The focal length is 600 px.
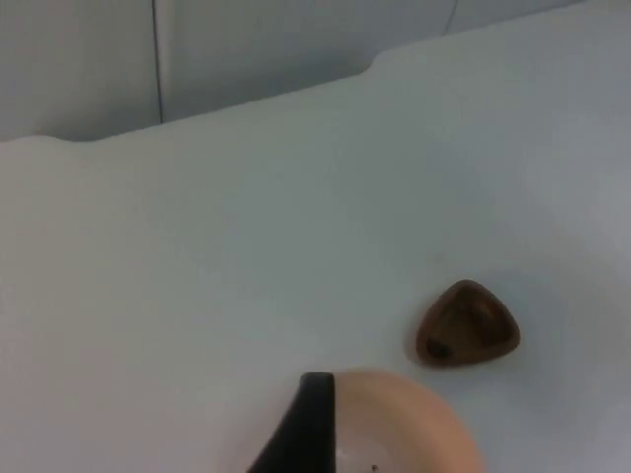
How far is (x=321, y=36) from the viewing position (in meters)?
0.708

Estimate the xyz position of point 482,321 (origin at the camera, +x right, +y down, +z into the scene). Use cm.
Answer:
(14.7, 6.7, 54.5)

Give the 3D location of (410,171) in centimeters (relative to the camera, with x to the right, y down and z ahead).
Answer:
(10.0, -8.3, 66.3)

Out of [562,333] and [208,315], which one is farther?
[562,333]

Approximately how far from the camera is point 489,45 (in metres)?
0.841

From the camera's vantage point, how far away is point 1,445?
1.394ft

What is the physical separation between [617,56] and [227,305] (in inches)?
27.70

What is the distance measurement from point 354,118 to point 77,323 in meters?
0.380

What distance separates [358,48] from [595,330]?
43.2 cm

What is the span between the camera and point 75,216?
0.551 m

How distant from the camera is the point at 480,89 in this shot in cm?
77.6

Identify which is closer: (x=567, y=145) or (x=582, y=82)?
(x=567, y=145)

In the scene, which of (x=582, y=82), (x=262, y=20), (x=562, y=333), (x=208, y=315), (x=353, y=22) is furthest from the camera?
(x=582, y=82)

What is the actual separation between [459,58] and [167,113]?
0.396 metres

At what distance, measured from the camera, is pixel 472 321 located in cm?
54.6

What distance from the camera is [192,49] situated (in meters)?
0.619

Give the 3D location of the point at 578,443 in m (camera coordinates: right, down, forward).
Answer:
(0.212, 0.161, 0.500)

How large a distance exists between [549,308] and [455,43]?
42.1cm

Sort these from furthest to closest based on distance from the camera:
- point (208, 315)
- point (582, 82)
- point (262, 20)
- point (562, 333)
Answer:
point (582, 82) → point (262, 20) → point (562, 333) → point (208, 315)

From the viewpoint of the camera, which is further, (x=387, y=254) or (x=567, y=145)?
(x=567, y=145)

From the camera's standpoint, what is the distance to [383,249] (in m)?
0.588

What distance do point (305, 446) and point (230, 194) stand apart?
1.717 ft

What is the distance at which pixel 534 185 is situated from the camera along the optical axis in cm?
68.2
